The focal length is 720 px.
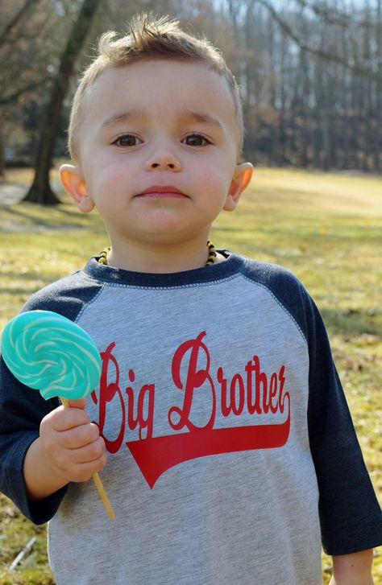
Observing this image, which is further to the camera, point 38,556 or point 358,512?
point 38,556

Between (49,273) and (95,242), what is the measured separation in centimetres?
332

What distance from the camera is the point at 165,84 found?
5.40 feet

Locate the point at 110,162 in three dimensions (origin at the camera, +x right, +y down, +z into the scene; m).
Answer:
(-0.19, -0.30, 1.67)

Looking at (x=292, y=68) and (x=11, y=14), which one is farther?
(x=292, y=68)

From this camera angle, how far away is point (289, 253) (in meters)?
9.76

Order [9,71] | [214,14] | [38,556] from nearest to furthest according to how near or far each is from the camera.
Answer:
[38,556]
[9,71]
[214,14]

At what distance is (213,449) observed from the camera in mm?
1544

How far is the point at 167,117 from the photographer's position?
1.64 meters

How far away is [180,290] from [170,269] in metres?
0.08

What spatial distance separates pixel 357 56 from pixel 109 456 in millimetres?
14883

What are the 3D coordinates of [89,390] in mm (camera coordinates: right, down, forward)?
(-198, 192, 1404)

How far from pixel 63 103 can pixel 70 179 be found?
57.7 feet

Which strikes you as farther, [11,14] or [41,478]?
[11,14]

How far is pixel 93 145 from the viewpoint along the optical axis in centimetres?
173

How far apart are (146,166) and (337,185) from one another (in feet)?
126

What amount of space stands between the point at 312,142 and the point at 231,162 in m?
60.1

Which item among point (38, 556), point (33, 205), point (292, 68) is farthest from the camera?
point (292, 68)

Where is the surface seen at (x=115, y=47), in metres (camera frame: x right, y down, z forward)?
(-0.18, -0.59, 1.72)

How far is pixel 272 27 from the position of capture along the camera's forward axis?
5984cm

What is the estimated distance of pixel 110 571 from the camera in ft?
5.02

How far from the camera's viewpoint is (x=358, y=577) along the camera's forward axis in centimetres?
179

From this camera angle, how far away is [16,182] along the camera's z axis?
102ft
